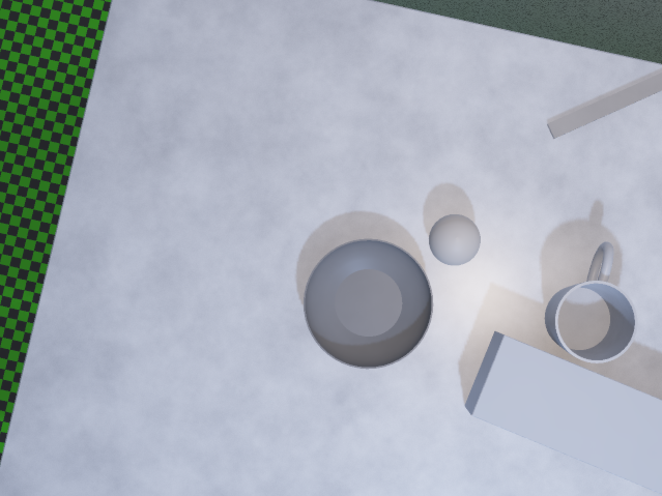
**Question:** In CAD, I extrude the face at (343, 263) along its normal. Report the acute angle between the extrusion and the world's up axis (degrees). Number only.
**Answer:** 31

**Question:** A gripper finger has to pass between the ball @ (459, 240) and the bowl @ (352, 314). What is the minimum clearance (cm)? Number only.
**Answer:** 2

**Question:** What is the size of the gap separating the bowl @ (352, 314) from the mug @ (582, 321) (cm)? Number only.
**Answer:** 12

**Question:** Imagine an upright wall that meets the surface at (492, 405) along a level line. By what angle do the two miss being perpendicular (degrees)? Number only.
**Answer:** 0

